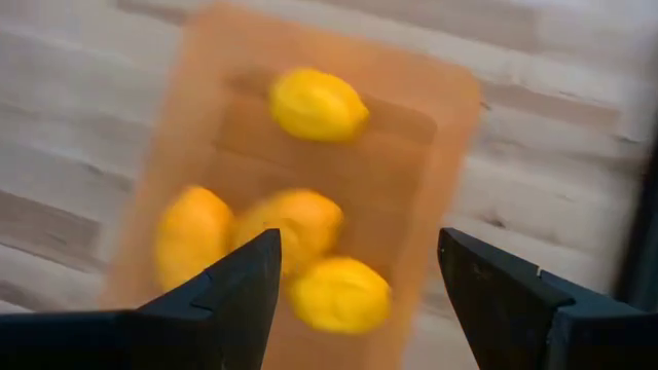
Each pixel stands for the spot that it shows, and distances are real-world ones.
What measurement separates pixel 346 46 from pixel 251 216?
0.15 metres

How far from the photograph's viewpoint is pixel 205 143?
0.27 metres

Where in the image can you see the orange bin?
[451, 98]

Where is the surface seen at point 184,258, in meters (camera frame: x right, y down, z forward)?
(-0.098, 0.047, 0.215)

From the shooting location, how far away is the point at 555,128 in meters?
0.25

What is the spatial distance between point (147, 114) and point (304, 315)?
20.8 cm

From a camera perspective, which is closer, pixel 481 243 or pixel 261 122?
pixel 481 243

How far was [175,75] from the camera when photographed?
0.28 meters

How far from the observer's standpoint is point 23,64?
29.0 cm

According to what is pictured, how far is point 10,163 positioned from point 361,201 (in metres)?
0.30

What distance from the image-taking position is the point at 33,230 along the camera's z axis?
28.3 centimetres

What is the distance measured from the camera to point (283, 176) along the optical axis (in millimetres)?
266

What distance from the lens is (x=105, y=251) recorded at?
0.907 ft

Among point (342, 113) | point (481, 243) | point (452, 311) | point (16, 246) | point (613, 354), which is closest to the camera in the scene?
point (613, 354)

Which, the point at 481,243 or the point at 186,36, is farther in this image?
the point at 186,36

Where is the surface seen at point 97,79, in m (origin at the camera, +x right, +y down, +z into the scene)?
(-0.204, -0.091, 0.283)

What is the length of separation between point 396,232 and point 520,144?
116mm

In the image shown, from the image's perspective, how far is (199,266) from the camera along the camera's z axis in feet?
0.71
